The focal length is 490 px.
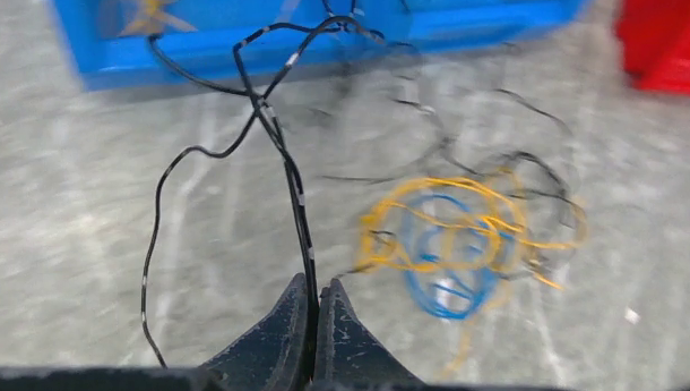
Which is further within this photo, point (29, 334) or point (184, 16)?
point (184, 16)

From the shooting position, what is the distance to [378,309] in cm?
32.7

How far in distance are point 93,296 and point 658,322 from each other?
434mm

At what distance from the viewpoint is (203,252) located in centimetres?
29.5

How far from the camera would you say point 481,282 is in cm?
35.4

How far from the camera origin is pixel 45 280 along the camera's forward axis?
10.49 inches

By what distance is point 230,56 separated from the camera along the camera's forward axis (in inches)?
10.39

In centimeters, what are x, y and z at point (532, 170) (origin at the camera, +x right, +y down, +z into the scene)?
(14.4, -1.9, 37.7)

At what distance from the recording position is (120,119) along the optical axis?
0.942 ft

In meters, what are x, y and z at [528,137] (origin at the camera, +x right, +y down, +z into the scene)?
(0.141, -0.044, 0.379)

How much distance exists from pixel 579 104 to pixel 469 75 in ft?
0.337

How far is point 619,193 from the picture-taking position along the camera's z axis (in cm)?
40.3

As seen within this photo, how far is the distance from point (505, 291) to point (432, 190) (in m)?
0.095

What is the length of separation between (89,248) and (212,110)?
10.8cm

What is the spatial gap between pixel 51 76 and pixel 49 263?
105 millimetres

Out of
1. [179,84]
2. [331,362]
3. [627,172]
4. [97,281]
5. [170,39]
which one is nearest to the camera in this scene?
[331,362]

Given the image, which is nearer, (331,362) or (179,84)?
(331,362)

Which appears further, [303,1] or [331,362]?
[303,1]

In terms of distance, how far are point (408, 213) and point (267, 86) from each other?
127 millimetres

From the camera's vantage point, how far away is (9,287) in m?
0.260

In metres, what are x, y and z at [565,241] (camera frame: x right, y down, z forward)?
(0.173, 0.037, 0.381)

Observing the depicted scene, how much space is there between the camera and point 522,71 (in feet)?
1.254

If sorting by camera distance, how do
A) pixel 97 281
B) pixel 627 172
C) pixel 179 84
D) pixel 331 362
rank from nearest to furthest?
pixel 331 362 < pixel 97 281 < pixel 179 84 < pixel 627 172
